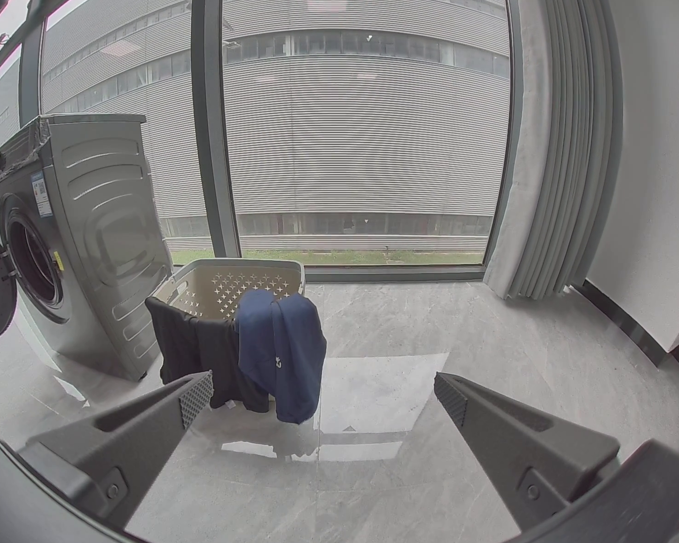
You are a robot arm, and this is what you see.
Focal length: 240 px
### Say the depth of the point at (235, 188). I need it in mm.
1061 mm or so.

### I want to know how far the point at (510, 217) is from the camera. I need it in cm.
Approximately 97.3 cm.

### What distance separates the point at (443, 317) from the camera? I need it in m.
The camera is 1.012 m from the point at (443, 317).

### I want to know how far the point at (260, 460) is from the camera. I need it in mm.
Close to 490 mm.

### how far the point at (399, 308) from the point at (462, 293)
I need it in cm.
Around 38.6 cm.

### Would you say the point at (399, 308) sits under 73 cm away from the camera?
no

